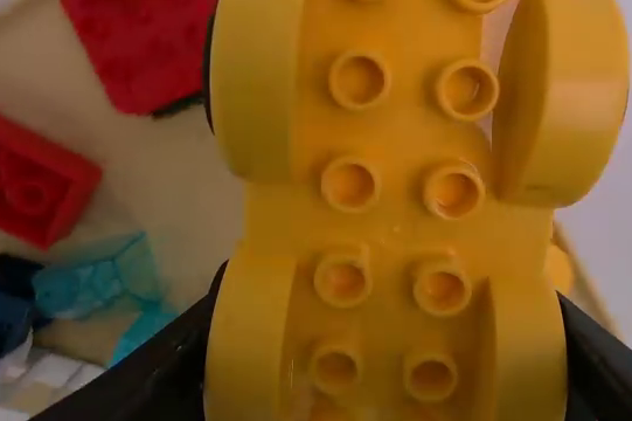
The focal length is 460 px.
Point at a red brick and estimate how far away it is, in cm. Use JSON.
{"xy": [39, 181], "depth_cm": 17.0}
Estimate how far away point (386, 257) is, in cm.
7.3
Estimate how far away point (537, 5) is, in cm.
6.3
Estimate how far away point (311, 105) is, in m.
0.069
